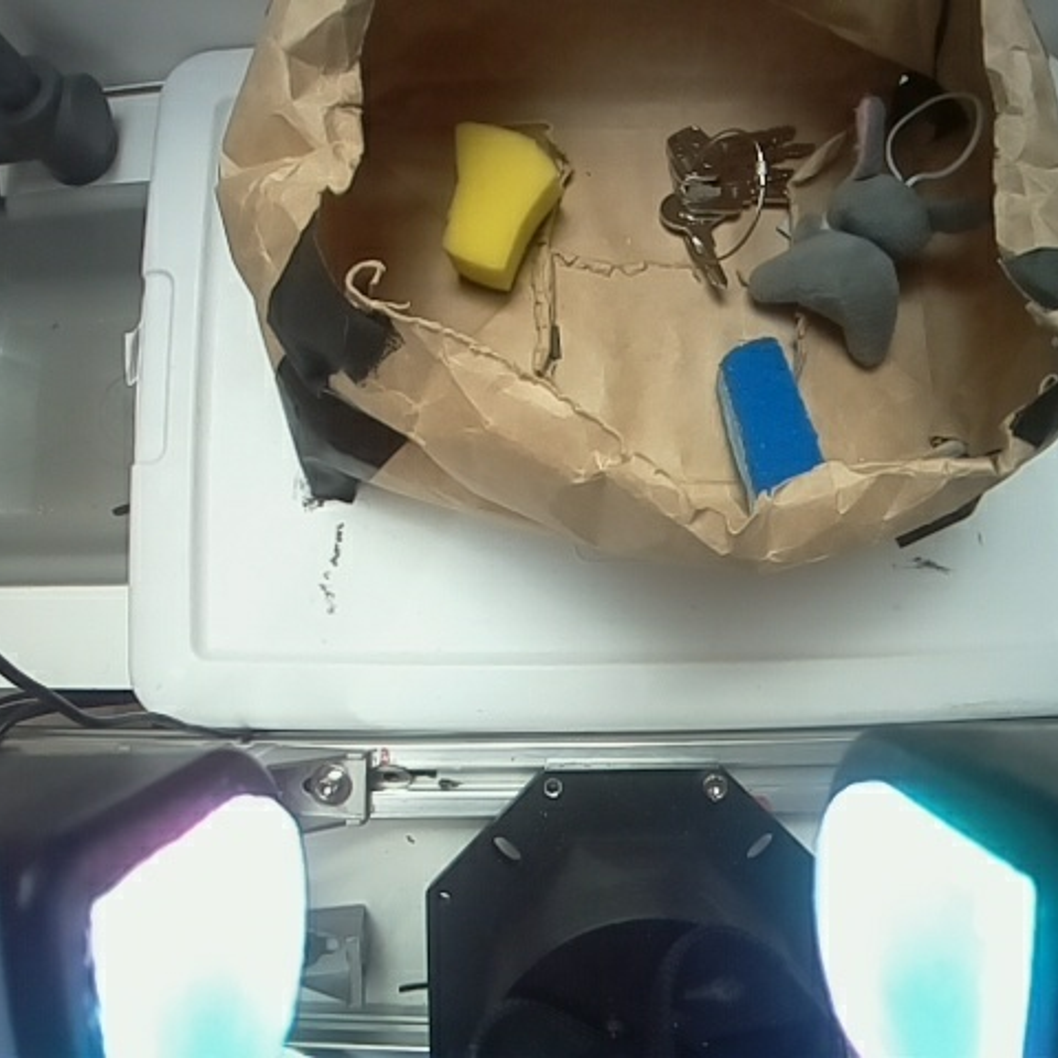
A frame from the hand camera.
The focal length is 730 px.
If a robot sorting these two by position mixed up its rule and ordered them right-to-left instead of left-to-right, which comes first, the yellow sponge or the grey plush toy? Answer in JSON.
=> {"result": "the grey plush toy"}
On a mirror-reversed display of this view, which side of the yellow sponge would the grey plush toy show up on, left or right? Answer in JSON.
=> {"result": "left"}
